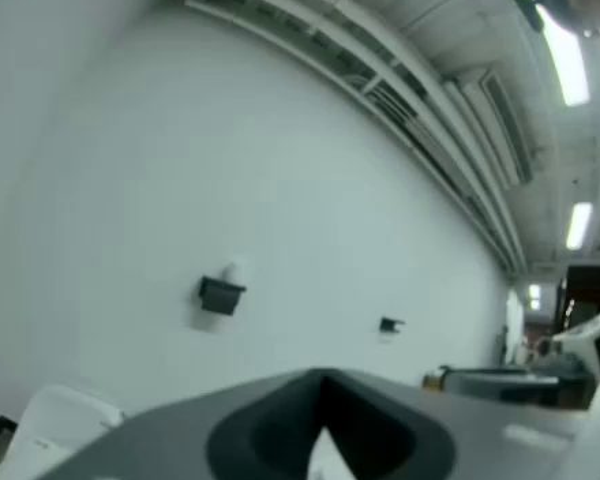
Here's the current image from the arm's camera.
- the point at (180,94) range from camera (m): 0.839
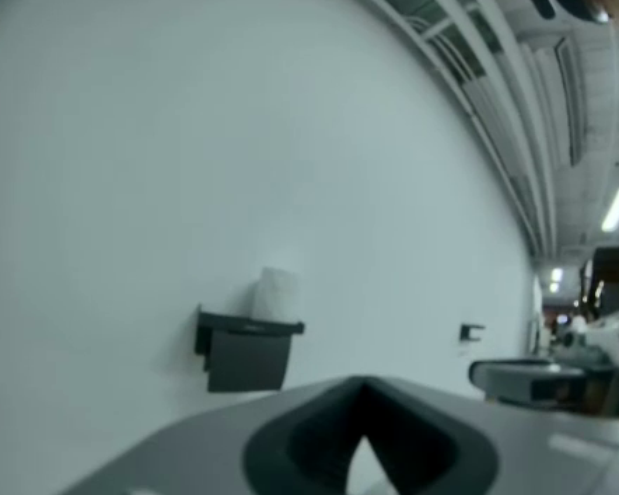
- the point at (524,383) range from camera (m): 0.079
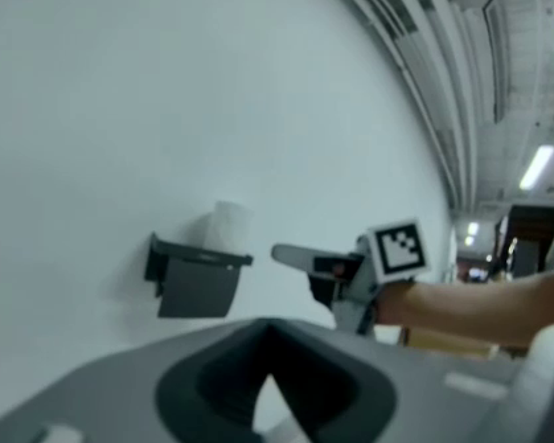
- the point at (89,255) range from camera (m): 0.258
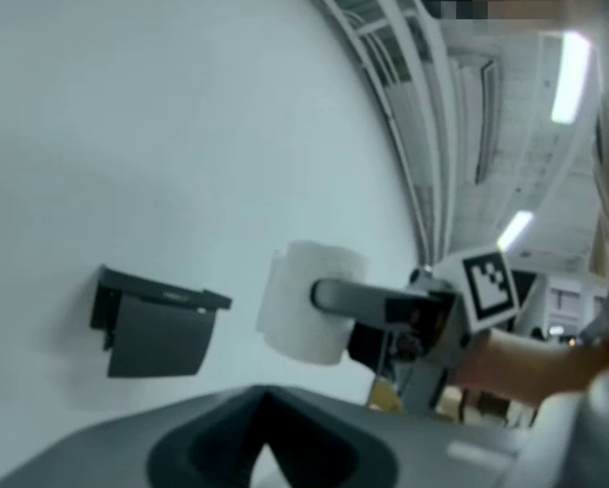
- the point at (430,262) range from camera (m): 4.089
